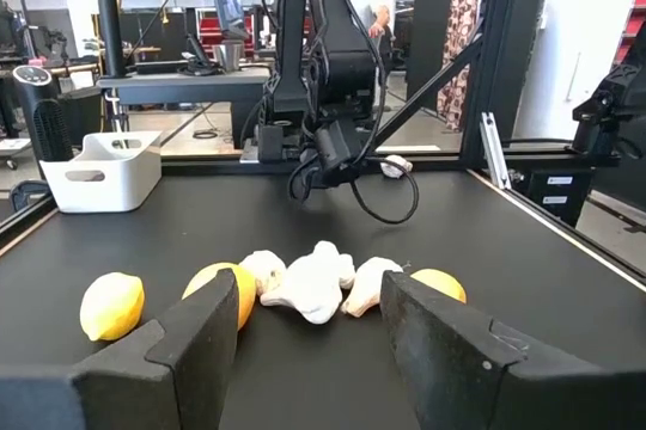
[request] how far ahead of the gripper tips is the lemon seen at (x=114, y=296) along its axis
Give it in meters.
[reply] 0.189 m.
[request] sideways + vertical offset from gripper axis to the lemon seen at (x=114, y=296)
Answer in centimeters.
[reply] Left 14.8 cm and down 11.8 cm.
